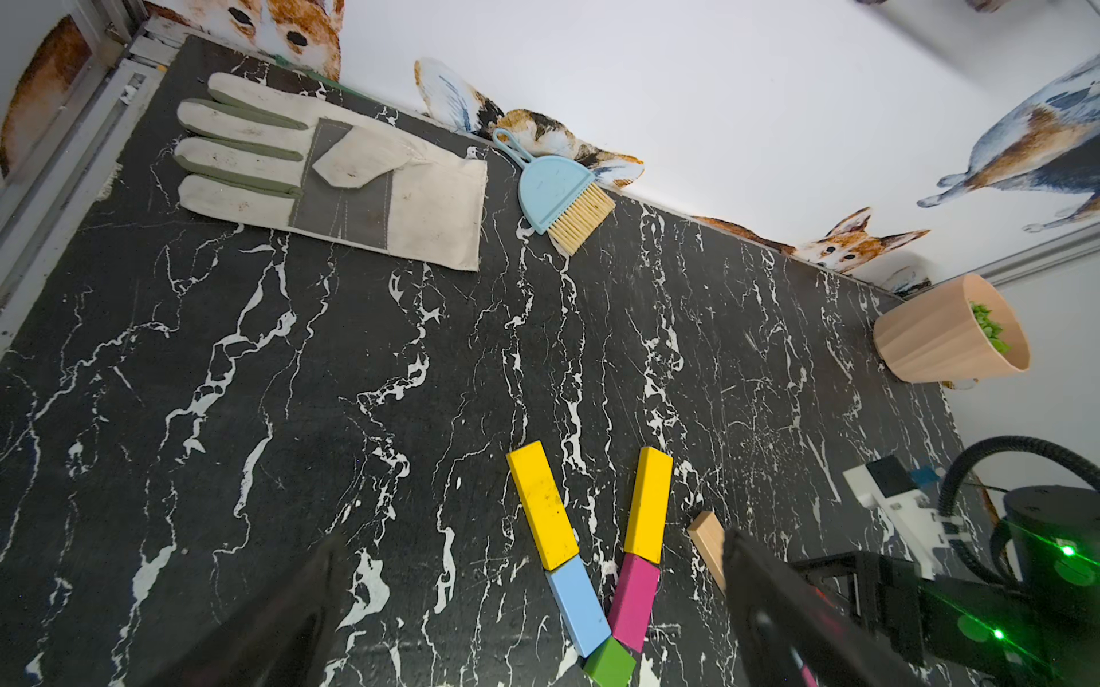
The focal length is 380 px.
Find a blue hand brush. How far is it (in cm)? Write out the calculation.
Position in the image: (567, 206)
Opposite edges: (493, 139), (594, 228)
Size in pixels = sqrt((594 - 493)^2 + (228 - 139)^2) = 135 px
Real size ≈ 15.0 cm
Distance = focal length * real size / size in pixels = 380 * 15.0 / 135 = 42.2 cm
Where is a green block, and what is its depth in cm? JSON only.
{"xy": [609, 666], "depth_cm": 28.9}
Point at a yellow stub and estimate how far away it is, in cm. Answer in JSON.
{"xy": [556, 542], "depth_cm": 30.6}
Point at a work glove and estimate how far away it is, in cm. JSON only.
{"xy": [292, 163], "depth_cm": 33.4}
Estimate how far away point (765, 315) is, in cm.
52.2
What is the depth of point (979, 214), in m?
0.543
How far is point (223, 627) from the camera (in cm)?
6.4
